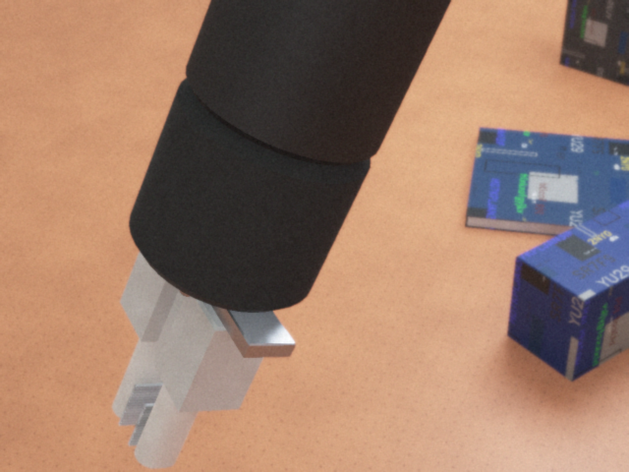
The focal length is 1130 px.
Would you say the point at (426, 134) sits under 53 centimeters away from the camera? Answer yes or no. no
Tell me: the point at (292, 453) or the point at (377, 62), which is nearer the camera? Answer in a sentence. It looks like the point at (377, 62) is nearer.
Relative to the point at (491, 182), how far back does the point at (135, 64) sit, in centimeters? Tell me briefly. Just about 22.2 centimeters.
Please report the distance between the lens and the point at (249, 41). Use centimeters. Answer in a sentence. The camera is 32.1 centimeters from the point at (249, 41).
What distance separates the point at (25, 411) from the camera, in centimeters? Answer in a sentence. It's 77.5 centimeters away.
